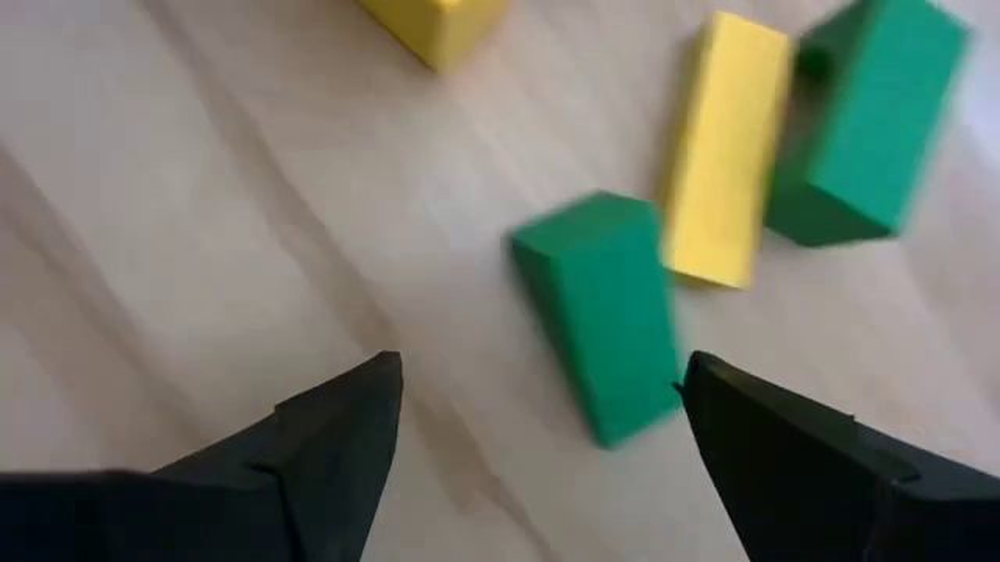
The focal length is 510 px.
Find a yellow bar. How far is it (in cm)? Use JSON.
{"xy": [721, 174], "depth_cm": 13.4}
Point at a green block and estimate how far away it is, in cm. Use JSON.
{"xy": [585, 248], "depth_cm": 11.3}
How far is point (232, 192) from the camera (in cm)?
12.1
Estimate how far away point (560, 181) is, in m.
0.14
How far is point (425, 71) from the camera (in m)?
0.13
